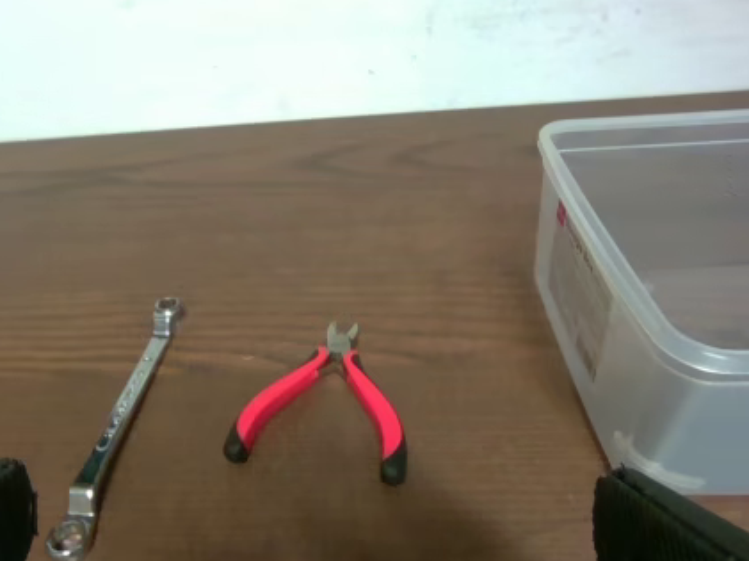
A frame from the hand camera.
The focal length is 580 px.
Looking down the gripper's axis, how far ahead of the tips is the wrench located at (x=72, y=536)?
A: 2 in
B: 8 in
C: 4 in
C
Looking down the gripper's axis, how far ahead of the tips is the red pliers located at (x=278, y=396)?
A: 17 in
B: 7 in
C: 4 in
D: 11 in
B
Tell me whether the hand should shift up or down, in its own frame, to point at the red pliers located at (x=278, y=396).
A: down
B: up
A
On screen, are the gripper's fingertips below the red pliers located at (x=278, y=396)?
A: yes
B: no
A
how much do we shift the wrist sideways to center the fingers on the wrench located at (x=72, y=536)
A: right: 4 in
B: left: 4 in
B
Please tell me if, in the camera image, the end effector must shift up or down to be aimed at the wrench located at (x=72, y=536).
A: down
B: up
A
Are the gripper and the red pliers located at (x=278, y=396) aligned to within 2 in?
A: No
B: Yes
A
